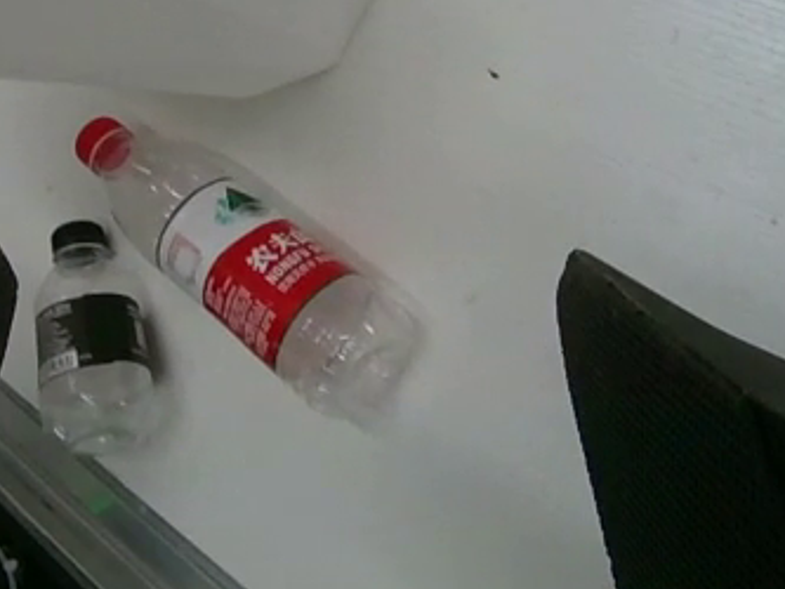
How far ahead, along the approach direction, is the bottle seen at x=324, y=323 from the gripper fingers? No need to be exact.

About 13 cm along the axis.

